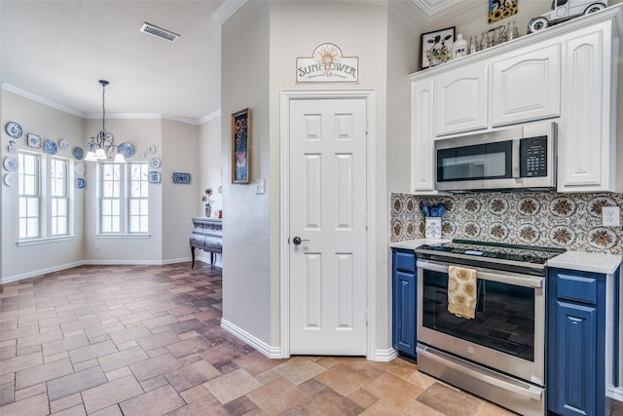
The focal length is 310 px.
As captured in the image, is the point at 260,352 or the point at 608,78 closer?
the point at 608,78

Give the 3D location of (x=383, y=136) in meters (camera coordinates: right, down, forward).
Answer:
(0.57, -0.56, 2.44)

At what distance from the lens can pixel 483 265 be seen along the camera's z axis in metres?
2.01

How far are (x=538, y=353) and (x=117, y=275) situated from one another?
5859mm

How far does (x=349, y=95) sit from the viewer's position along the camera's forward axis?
244 cm

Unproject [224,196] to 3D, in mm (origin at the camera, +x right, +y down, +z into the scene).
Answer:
(-871, -117, 3084)

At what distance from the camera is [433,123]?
2.57 meters

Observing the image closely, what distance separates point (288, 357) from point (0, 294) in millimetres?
4323

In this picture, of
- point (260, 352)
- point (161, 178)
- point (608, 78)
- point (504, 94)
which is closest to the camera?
point (608, 78)

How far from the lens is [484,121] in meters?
2.29

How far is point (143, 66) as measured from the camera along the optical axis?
3.99 m

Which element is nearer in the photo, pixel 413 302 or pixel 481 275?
pixel 481 275

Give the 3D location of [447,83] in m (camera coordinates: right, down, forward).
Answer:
(1.09, -1.00, 2.47)

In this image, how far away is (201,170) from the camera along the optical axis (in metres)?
6.65

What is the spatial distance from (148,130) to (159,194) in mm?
1303

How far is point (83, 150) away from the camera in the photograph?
6062 millimetres

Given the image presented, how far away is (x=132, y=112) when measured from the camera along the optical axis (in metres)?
6.02

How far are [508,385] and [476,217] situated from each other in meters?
1.29

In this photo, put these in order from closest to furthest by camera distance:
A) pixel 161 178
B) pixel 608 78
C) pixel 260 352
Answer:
pixel 608 78 < pixel 260 352 < pixel 161 178

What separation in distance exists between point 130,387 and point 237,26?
3.03 m

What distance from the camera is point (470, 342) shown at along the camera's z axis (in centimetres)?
208

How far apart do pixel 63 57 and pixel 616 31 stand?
5293 mm

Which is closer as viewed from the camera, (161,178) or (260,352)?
(260,352)
